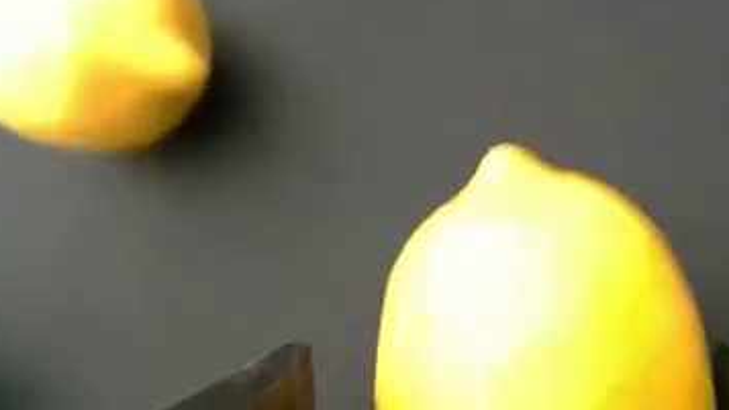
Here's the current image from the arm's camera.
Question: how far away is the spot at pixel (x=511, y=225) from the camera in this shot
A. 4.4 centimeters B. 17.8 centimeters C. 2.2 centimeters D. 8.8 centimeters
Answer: D

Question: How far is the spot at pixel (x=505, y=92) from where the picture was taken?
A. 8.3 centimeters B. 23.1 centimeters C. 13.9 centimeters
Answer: C

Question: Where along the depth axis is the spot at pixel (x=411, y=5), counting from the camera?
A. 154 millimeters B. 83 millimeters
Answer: A

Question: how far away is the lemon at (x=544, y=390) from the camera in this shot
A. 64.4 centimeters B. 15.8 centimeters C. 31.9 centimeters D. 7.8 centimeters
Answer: D

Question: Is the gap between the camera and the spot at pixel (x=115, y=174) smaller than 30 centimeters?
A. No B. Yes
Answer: B

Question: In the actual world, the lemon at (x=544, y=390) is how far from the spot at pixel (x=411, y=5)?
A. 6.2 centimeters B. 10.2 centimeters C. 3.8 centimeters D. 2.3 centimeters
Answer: B

